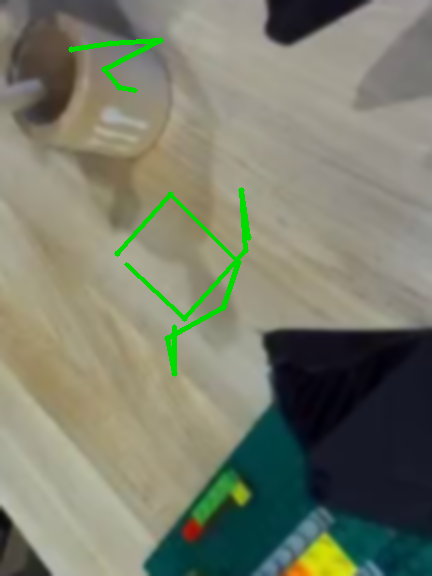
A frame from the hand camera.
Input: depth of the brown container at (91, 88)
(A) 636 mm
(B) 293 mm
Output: (B)
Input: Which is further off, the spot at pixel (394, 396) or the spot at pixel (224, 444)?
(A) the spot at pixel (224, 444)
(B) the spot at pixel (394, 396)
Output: (A)
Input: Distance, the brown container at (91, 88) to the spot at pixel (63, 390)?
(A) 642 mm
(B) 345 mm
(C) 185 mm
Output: (C)
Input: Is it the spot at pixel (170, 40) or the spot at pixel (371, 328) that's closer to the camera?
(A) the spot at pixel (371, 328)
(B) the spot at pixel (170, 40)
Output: (A)
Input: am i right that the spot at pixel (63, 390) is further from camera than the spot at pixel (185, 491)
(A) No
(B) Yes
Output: (B)
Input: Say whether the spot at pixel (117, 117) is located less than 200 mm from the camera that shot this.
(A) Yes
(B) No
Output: (B)
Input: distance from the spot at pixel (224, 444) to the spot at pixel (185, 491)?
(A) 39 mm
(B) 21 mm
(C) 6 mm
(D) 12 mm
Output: (A)
